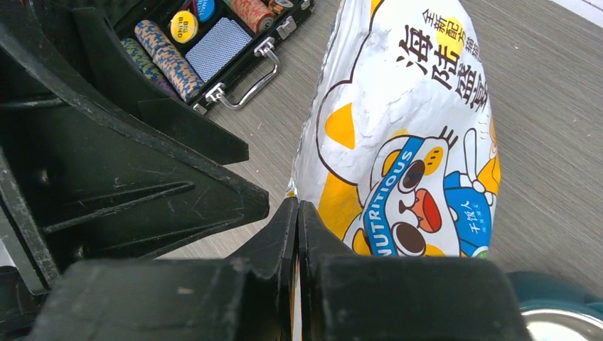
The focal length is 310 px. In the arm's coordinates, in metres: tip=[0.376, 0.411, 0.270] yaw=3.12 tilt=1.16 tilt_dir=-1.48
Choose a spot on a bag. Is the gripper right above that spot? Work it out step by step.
Bag: pixel (396, 167)
Spot straight below the gripper: (351, 235)
Error right in the picture ≈ 0.050 m
Error up in the picture ≈ 0.032 m
Picture right, in the arm's axes = (cos(yaw), sin(yaw)) = (cos(3.12), sin(3.12)) = (-1.000, 0.022)
Picture up, in the arm's axes = (-sin(yaw), cos(yaw)) = (-0.022, -1.000)
Move = error right × picture right + error up × picture up = 0.050 × (-1.000, 0.022) + 0.032 × (-0.022, -1.000) = (-0.051, -0.031) m
Goal = tip + move = (0.376, 0.411) + (-0.051, -0.031) = (0.325, 0.380) m
Distance to move = √((-0.051)² + (-0.031)²) = 0.060 m
Lined up (within 0.02 m)? 0.060 ≥ 0.02, so no
